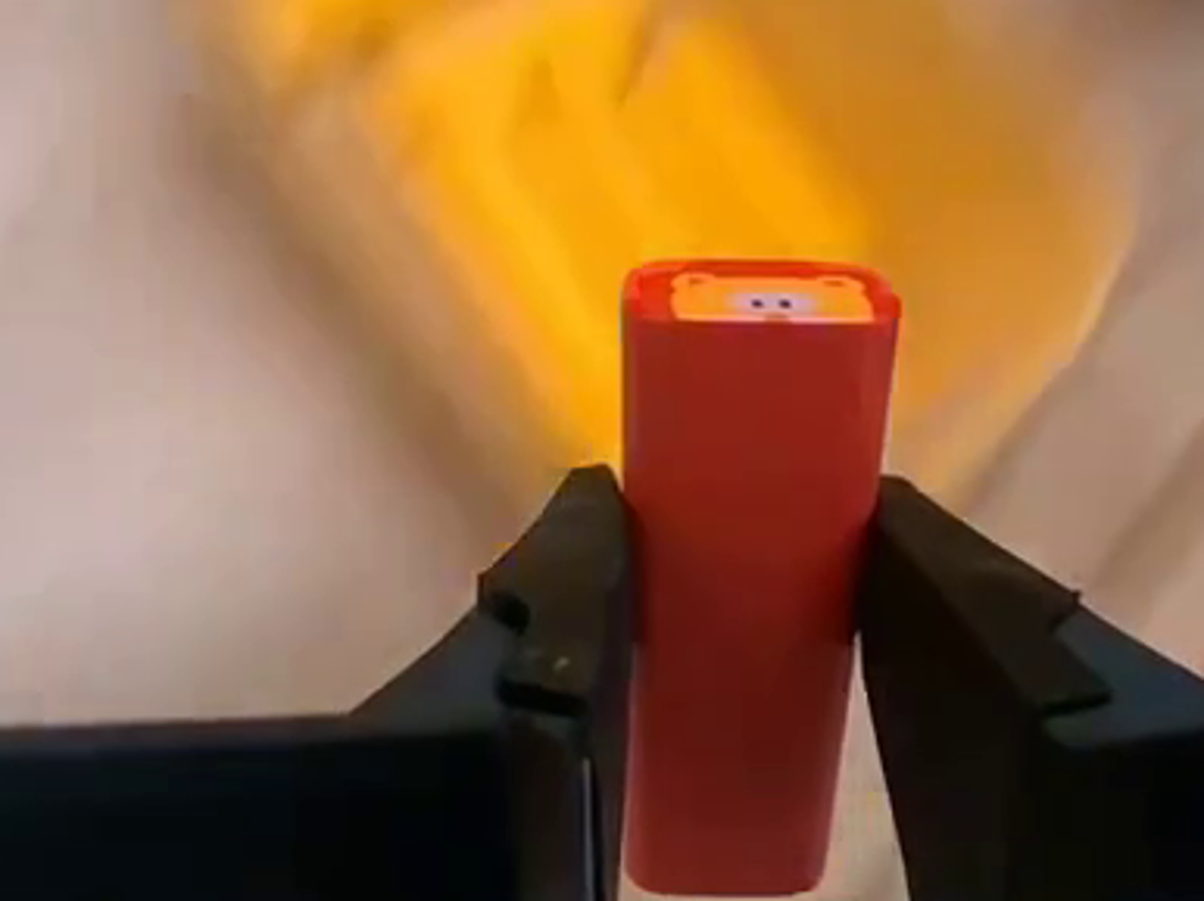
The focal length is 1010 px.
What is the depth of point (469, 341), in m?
0.23
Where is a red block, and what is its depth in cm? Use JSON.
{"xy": [756, 338], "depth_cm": 8.9}
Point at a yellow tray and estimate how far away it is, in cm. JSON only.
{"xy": [887, 141], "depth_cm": 28.6}
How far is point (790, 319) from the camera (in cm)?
8.9
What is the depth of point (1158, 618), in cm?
30.7
